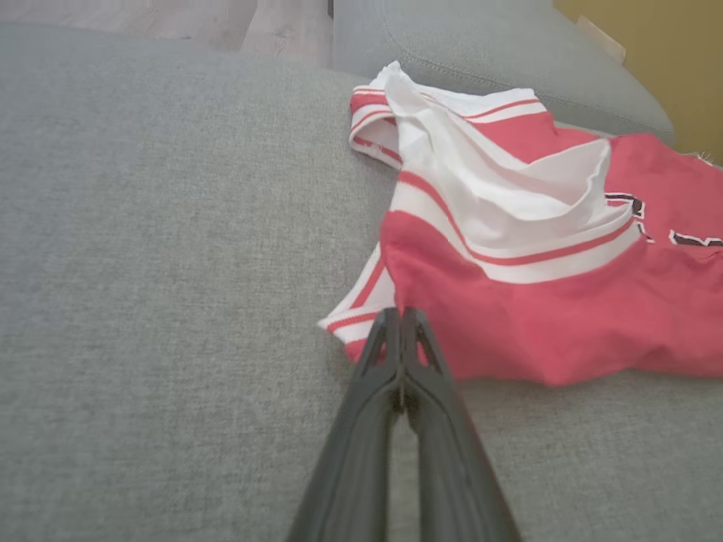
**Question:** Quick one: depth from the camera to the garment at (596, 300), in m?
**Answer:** 0.146 metres or so.

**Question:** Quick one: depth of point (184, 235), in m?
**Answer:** 0.150 metres or so.

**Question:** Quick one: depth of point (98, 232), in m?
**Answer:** 0.145 metres or so.

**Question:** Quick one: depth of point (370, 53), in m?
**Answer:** 0.544 metres or so.

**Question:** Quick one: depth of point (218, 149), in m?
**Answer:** 0.189 metres or so.

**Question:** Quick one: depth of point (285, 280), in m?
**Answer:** 0.145 metres or so.

